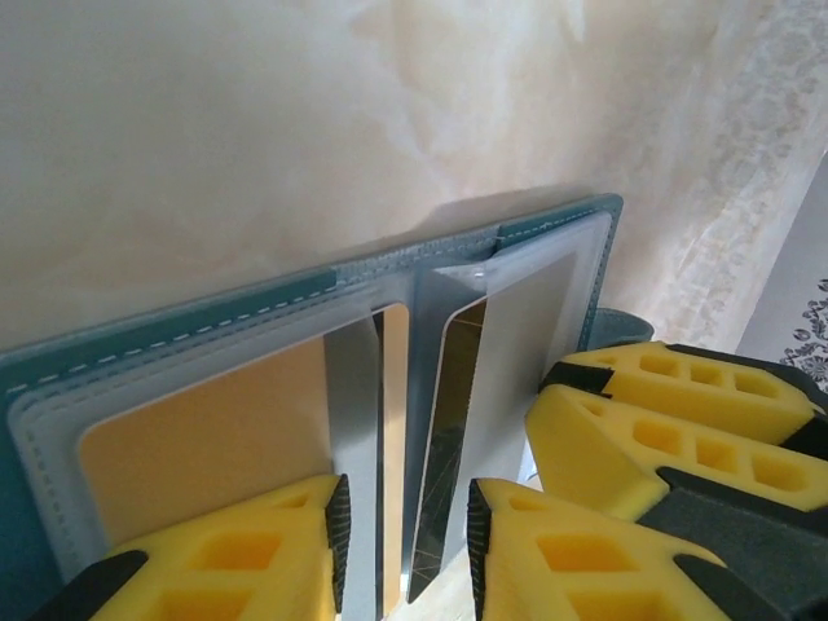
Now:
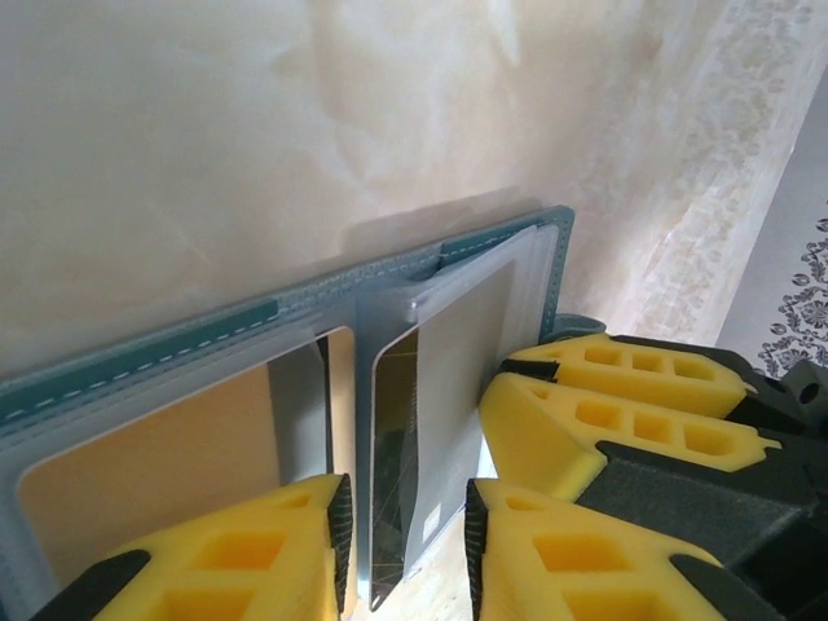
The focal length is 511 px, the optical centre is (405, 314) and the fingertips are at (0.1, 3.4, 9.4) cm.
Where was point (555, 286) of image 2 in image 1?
[599, 277]
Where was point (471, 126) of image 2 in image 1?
[533, 103]
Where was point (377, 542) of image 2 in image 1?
[418, 533]
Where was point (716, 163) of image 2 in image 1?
[748, 164]
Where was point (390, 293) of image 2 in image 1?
[448, 271]
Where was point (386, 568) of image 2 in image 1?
[429, 559]
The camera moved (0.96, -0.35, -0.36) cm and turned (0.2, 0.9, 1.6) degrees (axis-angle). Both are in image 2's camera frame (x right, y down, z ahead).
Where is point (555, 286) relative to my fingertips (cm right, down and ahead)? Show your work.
In image 1: (599, 277)
Lens distortion: small
With the camera's turn undone = (599, 277) rotated by (-0.2, -0.9, -1.6) degrees = (589, 274)
Parallax in x = 589 - 555 = 34 px
Pixels from centre = 589 - 405 = 184 px
Depth = (focal length * move right - pixels from centre * move ahead) / parallax = (511 * 0.96 - 184 * (-0.36)) / 34 = (490.56 - (-66.24)) / 34 = 556.8 / 34 = 16.4 cm
Right of the camera = (x - centre x) * depth / focal length = (555 - 405) * 16.4 / 511 = 4.8 cm
Down from the camera = (y - centre y) * depth / focal length = (286 - 314) * 16.4 / 511 = -0.9 cm
Offset = (right, down, depth) - fingertips = (4.8, -0.9, 16.4) - (0.1, 3.4, 9.4) = (4.7, -4.3, 7.0) cm
Between the fingers? no
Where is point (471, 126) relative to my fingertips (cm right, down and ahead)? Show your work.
In image 1: (533, 103)
Lens distortion: small
With the camera's turn undone = (533, 103) rotated by (-0.2, -0.9, -1.6) degrees = (518, 103)
Parallax in x = 518 - 471 = 47 px
Pixels from centre = 518 - 405 = 113 px
Depth = (focal length * move right - pixels from centre * move ahead) / parallax = (511 * 0.96 - 113 * (-0.36)) / 47 = (490.56 - (-40.68)) / 47 = 531.24 / 47 = 11.3 cm
Right of the camera = (x - centre x) * depth / focal length = (471 - 405) * 11.3 / 511 = 1.5 cm
Down from the camera = (y - centre y) * depth / focal length = (126 - 314) * 11.3 / 511 = -4.2 cm
Offset = (right, down, depth) - fingertips = (1.5, -4.2, 11.3) - (0.1, 3.4, 9.4) = (1.4, -7.6, 1.9) cm
Between the fingers? no
